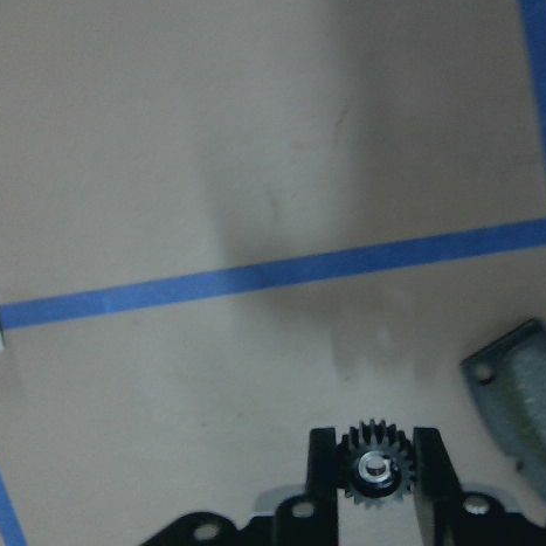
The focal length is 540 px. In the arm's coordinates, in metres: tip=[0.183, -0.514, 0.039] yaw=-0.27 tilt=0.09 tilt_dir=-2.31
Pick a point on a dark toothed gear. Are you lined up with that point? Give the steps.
Dark toothed gear: pixel (377, 464)
Spot straight below the gripper: (373, 461)
Gap right in the image ≈ 0.001 m
Gap up in the image ≈ 0.004 m
Image right, in the arm's axes = (cos(yaw), sin(yaw)) = (cos(-0.27), sin(-0.27)) = (0.964, -0.267)
Image up, in the arm's axes = (-sin(yaw), cos(yaw)) = (0.267, 0.964)
Move = gap right * image right + gap up * image up = 0.001 * (0.964, -0.267) + 0.004 * (0.267, 0.964) = (0.002, 0.004) m
Goal = tip + move = (0.183, -0.514) + (0.002, 0.004) = (0.185, -0.510) m
Distance to move = sqrt(0.002^2 + 0.004^2) = 0.004 m
Lined up (within 0.02 m)? 0.004 < 0.02, so yes
